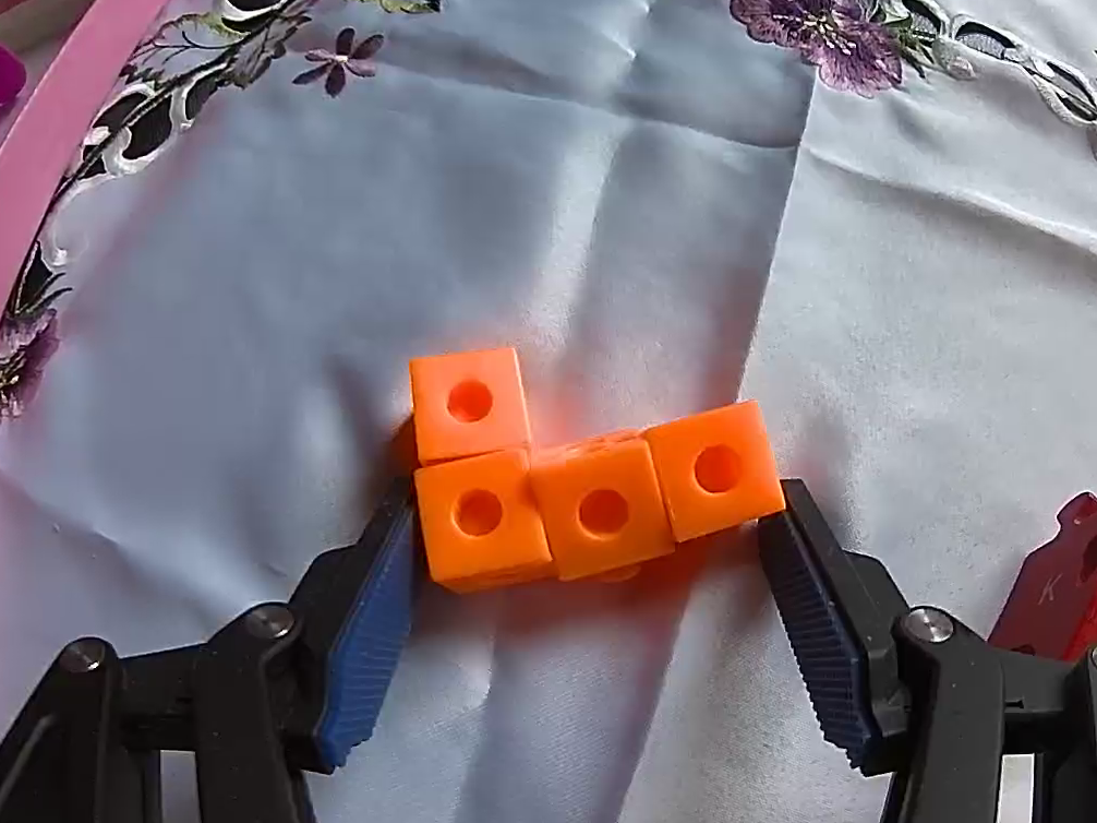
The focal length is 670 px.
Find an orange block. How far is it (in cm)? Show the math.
Position in the image: (712, 460)
Endpoints: (660, 486), (773, 452)
Size in the image = sqrt((773 - 660)**2 + (486 - 452)**2) = 118 px
Real size ~ 2.0 cm
Depth = focal length * real size / size in the image = 670 * 2.0 / 118 = 11.4 cm
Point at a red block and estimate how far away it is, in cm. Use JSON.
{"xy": [1076, 598], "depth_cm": 8.7}
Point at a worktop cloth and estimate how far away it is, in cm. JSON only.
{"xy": [603, 95], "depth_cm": 17.4}
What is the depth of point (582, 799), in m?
0.094
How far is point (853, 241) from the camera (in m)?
0.152
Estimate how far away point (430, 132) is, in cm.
16.8
